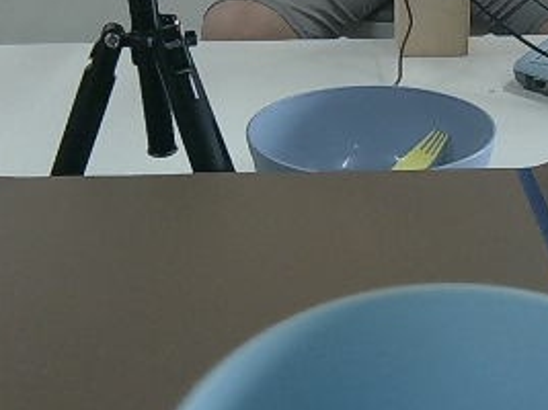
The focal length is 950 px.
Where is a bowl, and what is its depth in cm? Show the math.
Location: (349, 128)
Opposite edges: (247, 129), (493, 129)
Size in the image = 493 - 247 = 246 px
Real size ≈ 19.6 cm
Depth = focal length · real size / size in the image = 950 · 19.6 / 246 = 75.7 cm
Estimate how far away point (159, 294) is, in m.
0.513
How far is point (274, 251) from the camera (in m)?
0.556
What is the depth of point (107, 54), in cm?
68.4
